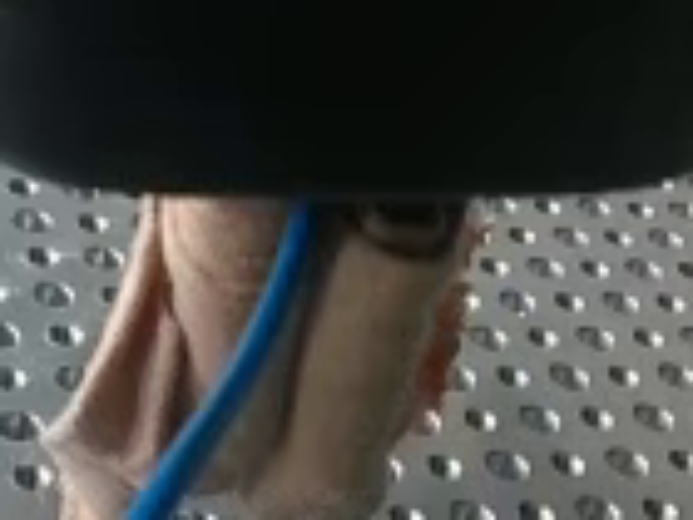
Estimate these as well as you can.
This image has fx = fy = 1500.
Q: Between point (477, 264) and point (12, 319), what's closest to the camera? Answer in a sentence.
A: In the comparison between point (477, 264) and point (12, 319), the closer to the camera is point (12, 319).
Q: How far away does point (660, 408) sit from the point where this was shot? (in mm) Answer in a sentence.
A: Point (660, 408) lies at roughly 341 mm from the camera.
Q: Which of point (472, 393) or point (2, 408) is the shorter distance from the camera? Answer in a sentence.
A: Between point (472, 393) and point (2, 408), the one closer to the camera is point (2, 408).
